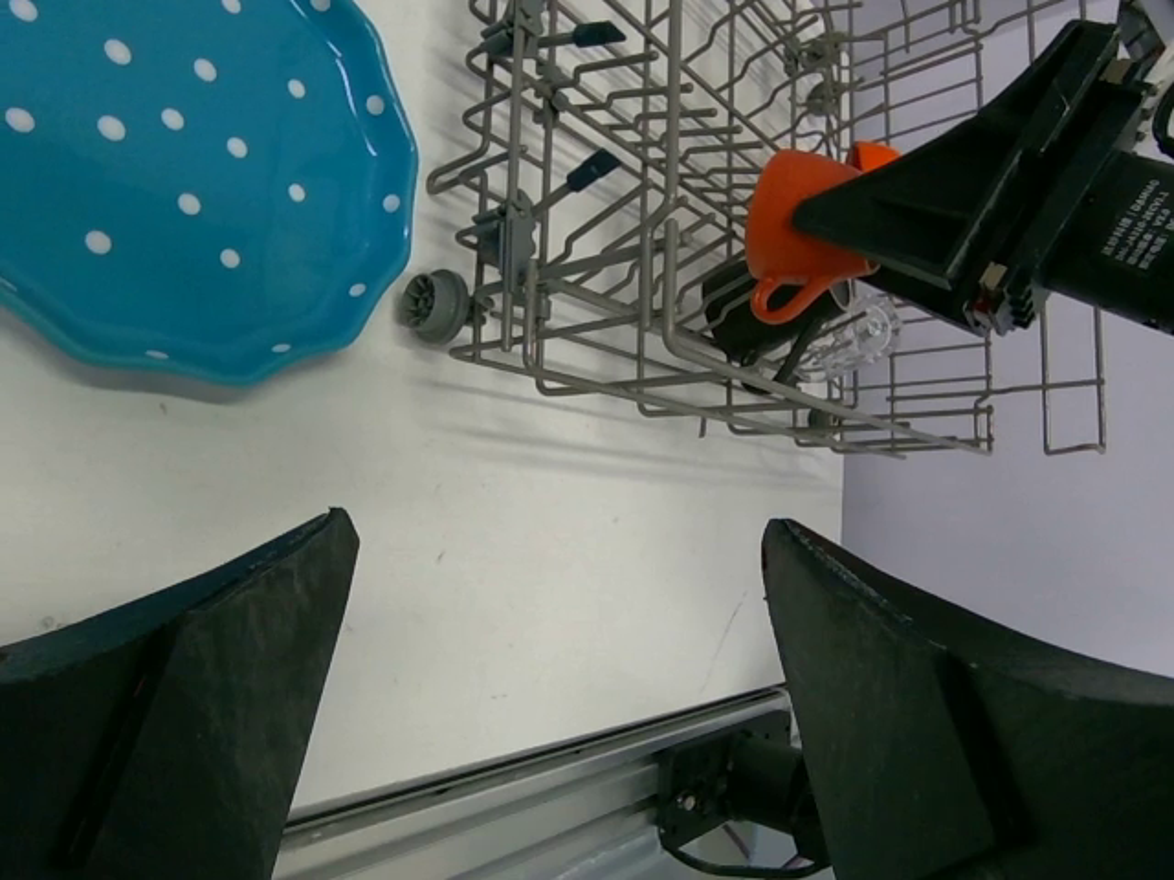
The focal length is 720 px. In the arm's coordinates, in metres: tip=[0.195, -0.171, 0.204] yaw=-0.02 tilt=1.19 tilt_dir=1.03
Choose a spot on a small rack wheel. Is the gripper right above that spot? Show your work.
Small rack wheel: pixel (437, 301)
Going straight down, the gripper lands at: (171, 506)
Gap right in the picture ≈ 0.095 m
Gap up in the picture ≈ 0.093 m
Picture right, in the arm's axes = (cos(yaw), sin(yaw)) = (cos(-0.02), sin(-0.02)) = (1.000, -0.020)
Picture up, in the arm's axes = (-sin(yaw), cos(yaw)) = (0.020, 1.000)
Move = gap right * picture right + gap up * picture up = 0.095 * (1.000, -0.020) + 0.093 * (0.020, 1.000) = (0.097, 0.091) m
Goal = tip + move = (0.195, -0.171) + (0.097, 0.091) = (0.292, -0.080) m
Distance to move = sqrt(0.097^2 + 0.091^2) = 0.133 m
Lined up (within 0.02 m)? 0.133 >= 0.02, so no
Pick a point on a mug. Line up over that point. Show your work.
Mug: pixel (784, 255)
Going straight down, the gripper lands at: (171, 506)
Gap right in the picture ≈ 0.205 m
Gap up in the picture ≈ 0.120 m
Picture right, in the arm's axes = (cos(yaw), sin(yaw)) = (cos(-0.02), sin(-0.02)) = (1.000, -0.020)
Picture up, in the arm's axes = (-sin(yaw), cos(yaw)) = (0.020, 1.000)
Move = gap right * picture right + gap up * picture up = 0.205 * (1.000, -0.020) + 0.120 * (0.020, 1.000) = (0.207, 0.116) m
Goal = tip + move = (0.195, -0.171) + (0.207, 0.116) = (0.402, -0.055) m
Distance to move = sqrt(0.207^2 + 0.116^2) = 0.237 m
Lined up before the move (within 0.02 m)? 0.237 >= 0.02, so no
